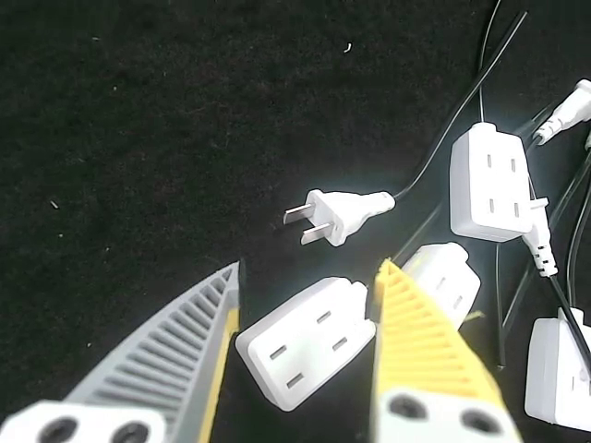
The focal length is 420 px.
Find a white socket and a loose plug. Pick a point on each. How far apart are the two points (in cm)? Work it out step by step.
White socket: pixel (306, 355), depth: about 14.6 cm
Loose plug: pixel (336, 210), depth: about 15.9 cm
Offset in the image plane: about 5.2 cm
Depth offset = 15.9 - 14.6 = 1.3 cm
Distance = sqrt(offset in the image plane^2 + depth offset^2) = sqrt(5.2^2 + 1.3^2) = 5.4 cm
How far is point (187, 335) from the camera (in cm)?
9.8
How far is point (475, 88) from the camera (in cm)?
20.0
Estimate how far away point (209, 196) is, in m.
0.159
